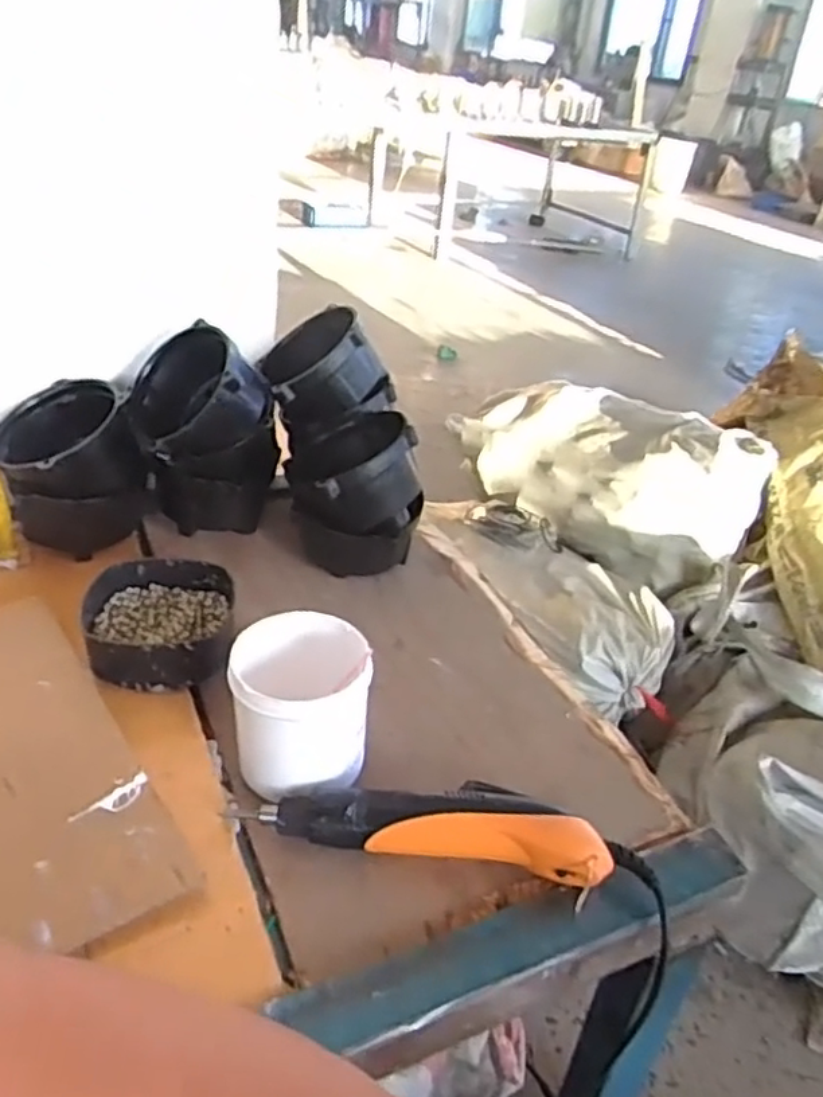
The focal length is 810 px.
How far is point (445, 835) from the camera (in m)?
0.525
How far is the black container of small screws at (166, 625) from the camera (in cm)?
68.4
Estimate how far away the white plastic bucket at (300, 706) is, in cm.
57.6
